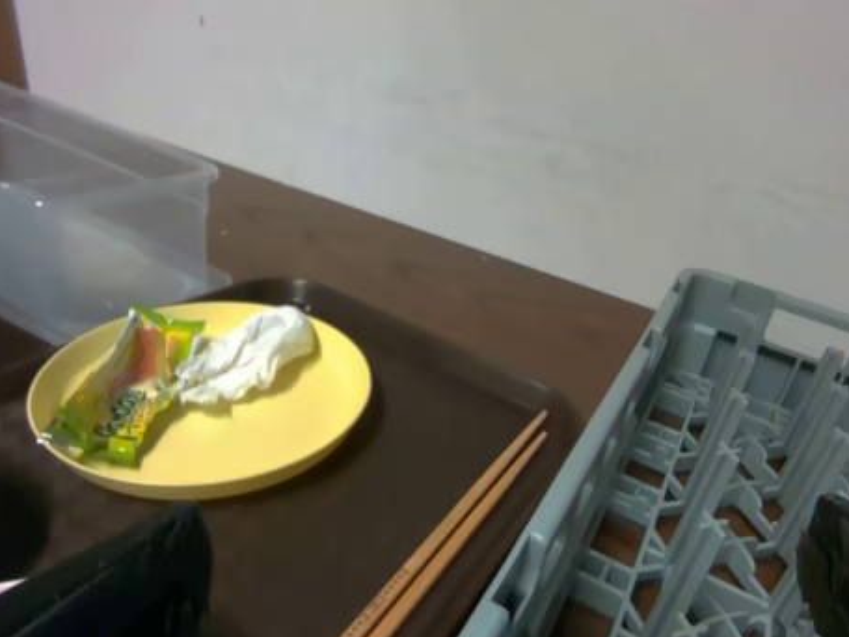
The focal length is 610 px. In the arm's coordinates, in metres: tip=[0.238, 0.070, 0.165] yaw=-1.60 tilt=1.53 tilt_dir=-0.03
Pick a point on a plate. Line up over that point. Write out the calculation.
Plate: pixel (226, 447)
Spot straight below the gripper: below the picture
Error right in the picture ≈ -0.130 m
Error up in the picture ≈ 0.198 m
Picture right, in the arm's axes = (cos(yaw), sin(yaw)) = (cos(-1.60), sin(-1.60)) = (-0.029, -1.000)
Picture up, in the arm's axes = (-sin(yaw), cos(yaw)) = (1.000, -0.029)
Move = error right × picture right + error up × picture up = -0.130 × (-0.029, -1.000) + 0.198 × (1.000, -0.029) = (0.202, 0.124) m
Goal = tip + move = (0.238, 0.070) + (0.202, 0.124) = (0.440, 0.194) m
Length of the move = √(0.202² + 0.124²) = 0.237 m
Lined up before the move (within 0.02 m)? 0.237 ≥ 0.02, so no
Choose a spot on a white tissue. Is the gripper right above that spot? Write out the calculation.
White tissue: pixel (237, 362)
Spot straight below the gripper: below the picture
Error right in the picture ≈ -0.146 m
Error up in the picture ≈ 0.258 m
Picture right, in the arm's axes = (cos(yaw), sin(yaw)) = (cos(-1.60), sin(-1.60)) = (-0.029, -1.000)
Picture up, in the arm's axes = (-sin(yaw), cos(yaw)) = (1.000, -0.029)
Move = error right × picture right + error up × picture up = -0.146 × (-0.029, -1.000) + 0.258 × (1.000, -0.029) = (0.262, 0.139) m
Goal = tip + move = (0.238, 0.070) + (0.262, 0.139) = (0.500, 0.209) m
Length of the move = √(0.262² + 0.139²) = 0.297 m
Lined up (within 0.02 m)? 0.297 ≥ 0.02, so no
